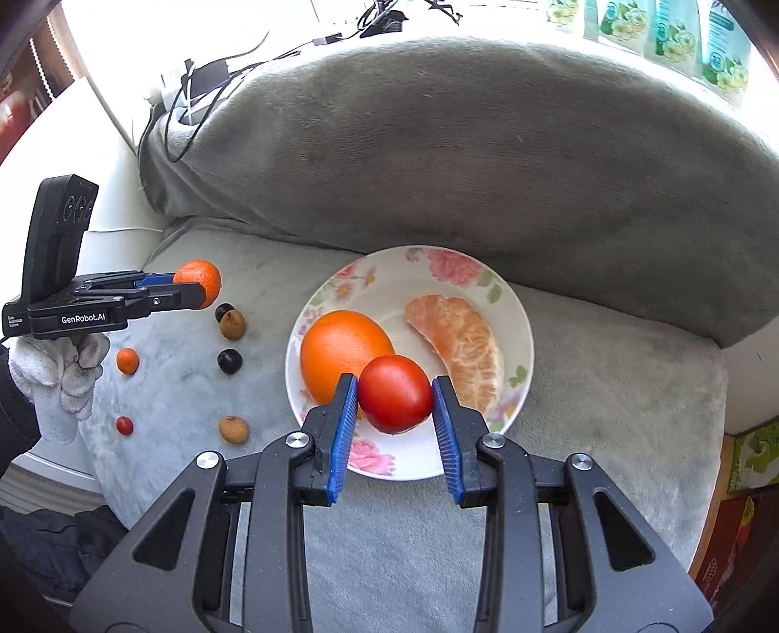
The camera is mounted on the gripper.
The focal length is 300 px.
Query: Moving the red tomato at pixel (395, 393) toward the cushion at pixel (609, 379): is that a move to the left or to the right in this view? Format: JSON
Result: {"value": "right"}
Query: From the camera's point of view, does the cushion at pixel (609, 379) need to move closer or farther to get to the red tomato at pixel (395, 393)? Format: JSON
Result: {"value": "closer"}
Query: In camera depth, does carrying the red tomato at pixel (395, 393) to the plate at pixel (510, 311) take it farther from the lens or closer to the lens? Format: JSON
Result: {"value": "farther"}
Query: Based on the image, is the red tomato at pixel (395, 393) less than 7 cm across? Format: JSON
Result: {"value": true}
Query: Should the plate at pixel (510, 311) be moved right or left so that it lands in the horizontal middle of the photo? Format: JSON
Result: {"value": "left"}
